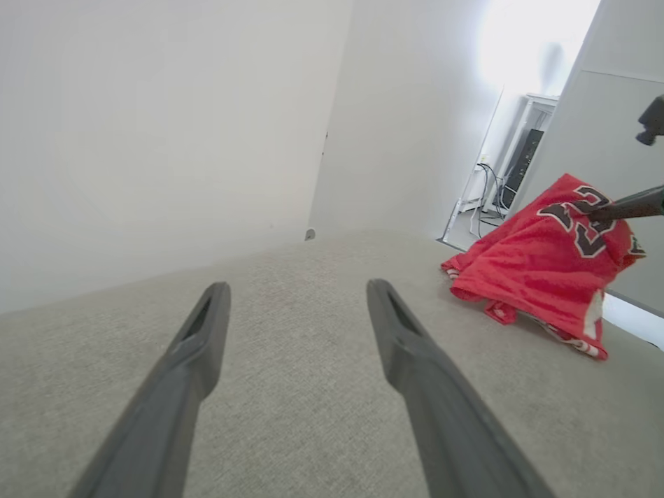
Find the garment and give the pixel. Format: JSON
=> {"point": [541, 269]}
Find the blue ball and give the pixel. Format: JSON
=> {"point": null}
Where in the image can you see a white wall? Format: JSON
=> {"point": [65, 136]}
